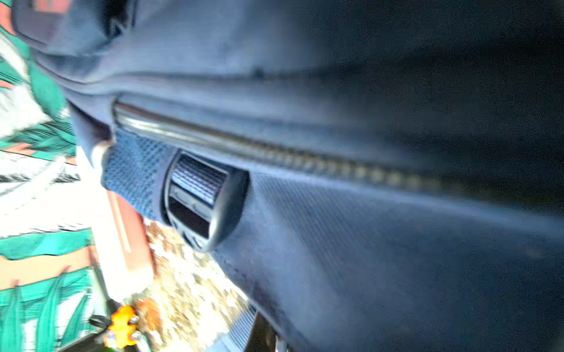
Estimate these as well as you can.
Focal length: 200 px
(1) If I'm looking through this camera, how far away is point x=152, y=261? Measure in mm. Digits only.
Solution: 216
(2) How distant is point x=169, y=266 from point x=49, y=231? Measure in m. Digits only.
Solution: 0.478
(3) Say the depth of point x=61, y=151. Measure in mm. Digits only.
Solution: 425
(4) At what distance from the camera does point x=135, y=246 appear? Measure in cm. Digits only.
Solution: 21.0
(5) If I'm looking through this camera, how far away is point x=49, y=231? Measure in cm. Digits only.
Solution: 44.1
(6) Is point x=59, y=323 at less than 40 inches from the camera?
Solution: Yes
